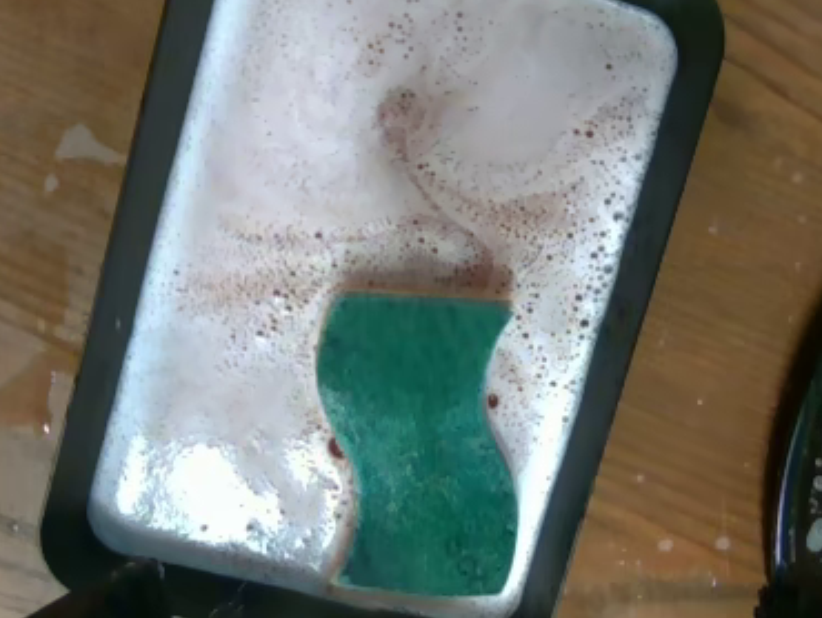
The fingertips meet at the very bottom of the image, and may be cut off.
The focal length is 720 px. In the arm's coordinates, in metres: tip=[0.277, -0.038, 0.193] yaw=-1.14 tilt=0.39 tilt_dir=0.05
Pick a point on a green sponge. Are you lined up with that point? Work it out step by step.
Green sponge: at (407, 343)
Going straight down, the gripper lands at: (391, 386)
Offset right in the image: about 0.006 m
Offset up in the image: about 0.017 m
Image right, in the arm's axes = (cos(yaw), sin(yaw)) = (cos(-1.14), sin(-1.14)) = (0.418, -0.909)
Image up, in the arm's axes = (-sin(yaw), cos(yaw)) = (0.909, 0.418)
Move = offset right * image right + offset up * image up = 0.006 * (0.418, -0.909) + 0.017 * (0.909, 0.418) = (0.018, 0.002) m
Target = tip + move = (0.277, -0.038) + (0.018, 0.002) = (0.295, -0.036) m
Distance to move = sqrt(0.018^2 + 0.002^2) = 0.018 m
Lined up (within 0.02 m)? 0.018 < 0.02, so yes
